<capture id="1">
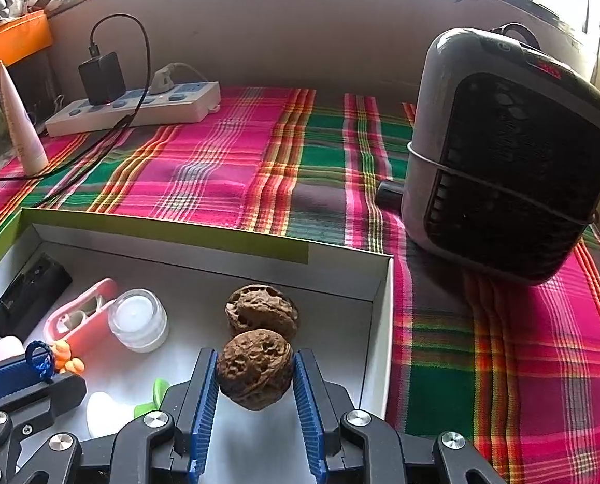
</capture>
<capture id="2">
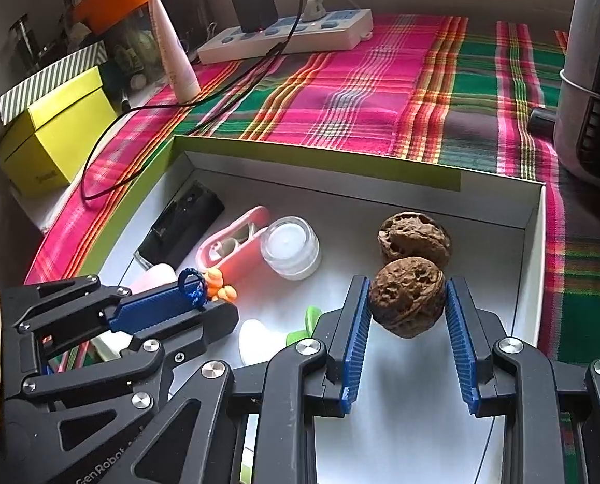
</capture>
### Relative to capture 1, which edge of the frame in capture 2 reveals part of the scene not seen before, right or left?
left

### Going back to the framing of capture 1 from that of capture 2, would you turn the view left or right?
right

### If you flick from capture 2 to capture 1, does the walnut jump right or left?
left

